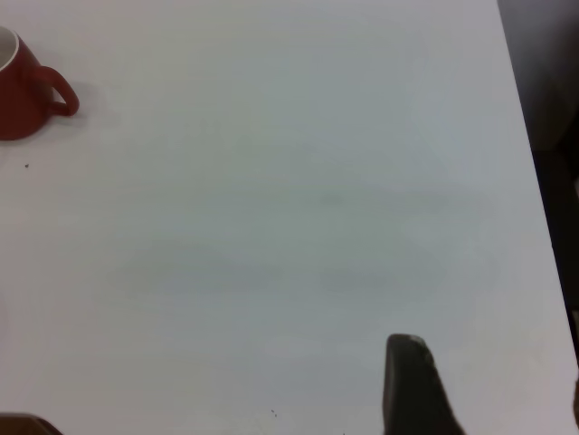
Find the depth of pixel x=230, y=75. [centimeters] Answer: 63.6 centimeters
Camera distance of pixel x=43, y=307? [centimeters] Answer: 50.2 centimeters
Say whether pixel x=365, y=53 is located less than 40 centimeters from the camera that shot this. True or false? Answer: false
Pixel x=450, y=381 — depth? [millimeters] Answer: 467 millimeters
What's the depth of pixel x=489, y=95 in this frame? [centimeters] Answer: 61.8 centimeters
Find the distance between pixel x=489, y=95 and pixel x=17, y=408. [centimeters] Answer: 56.0 centimeters
